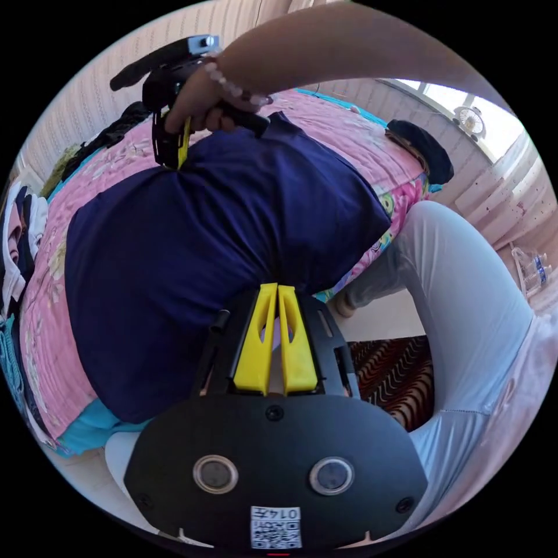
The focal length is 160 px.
Depth reading at the deep blue short-sleeve shirt @ (203, 232)? Use cm. 14.2 centimetres
What depth does the camera see the patterned rug @ (396, 378) at? Use cm. 22.0 centimetres
Not the pixel distance, the real one: how far is the patterned rug @ (396, 378) from the deep blue short-sleeve shirt @ (203, 232)? Use cm. 36.3 centimetres
What's the camera's distance to the spot at (240, 240)? Use cm. 15.2 centimetres
Guess how far the spot at (303, 382) is from the lens. Use cm. 6.1 centimetres
